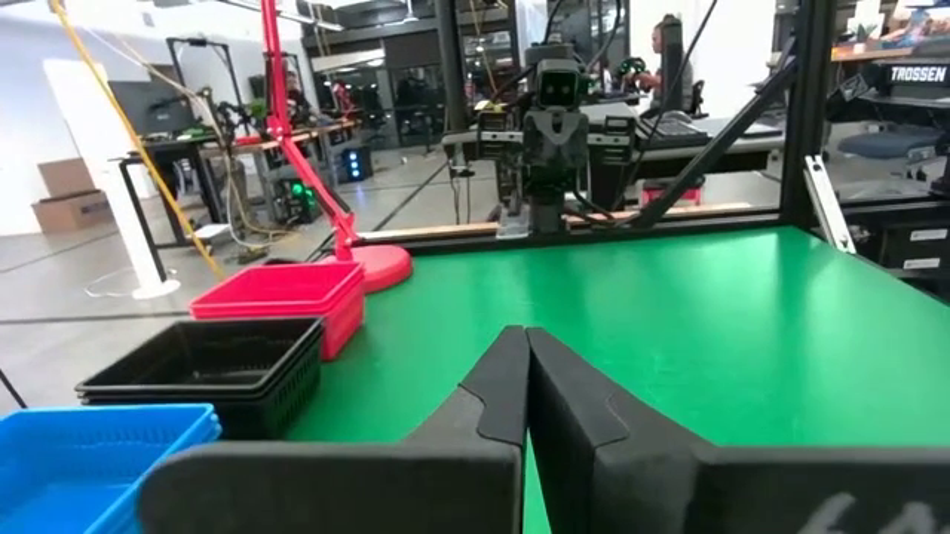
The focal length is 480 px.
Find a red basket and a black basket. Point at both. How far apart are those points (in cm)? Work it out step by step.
Red basket: at (305, 289), depth ≈ 56.0 cm
Black basket: at (232, 364), depth ≈ 46.3 cm
Difference across the image ≈ 7.7 cm
Depth difference = 56.0 - 46.3 = 9.7 cm
Distance = sqrt(difference across the image^2 + depth difference^2) = sqrt(7.7^2 + 9.7^2) = 12.4 cm
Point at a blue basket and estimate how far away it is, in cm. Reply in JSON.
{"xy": [80, 453], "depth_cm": 32.7}
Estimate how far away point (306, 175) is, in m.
0.70
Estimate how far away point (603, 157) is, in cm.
56.7
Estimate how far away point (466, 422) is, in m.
0.07
